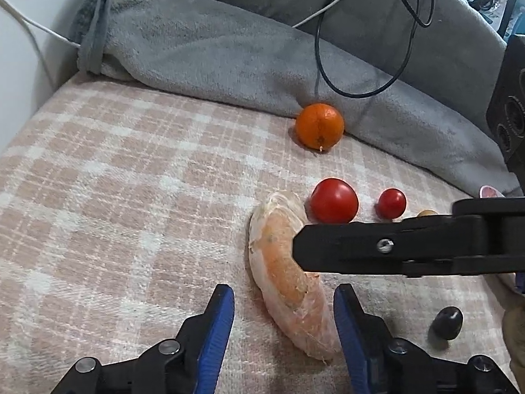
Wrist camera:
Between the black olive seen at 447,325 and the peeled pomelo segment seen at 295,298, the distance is 121 mm.
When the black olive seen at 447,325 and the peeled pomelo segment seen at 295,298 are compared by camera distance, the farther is the black olive.
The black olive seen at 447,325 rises 18 mm from the work surface.
